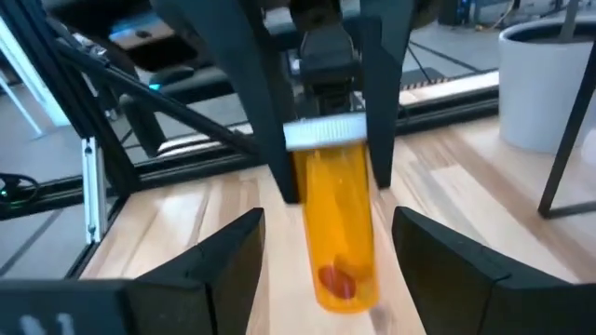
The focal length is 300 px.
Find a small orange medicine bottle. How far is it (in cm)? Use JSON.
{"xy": [326, 140], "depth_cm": 9.4}
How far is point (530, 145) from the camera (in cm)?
39.1
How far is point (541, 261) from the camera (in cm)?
26.6
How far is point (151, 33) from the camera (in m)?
0.126
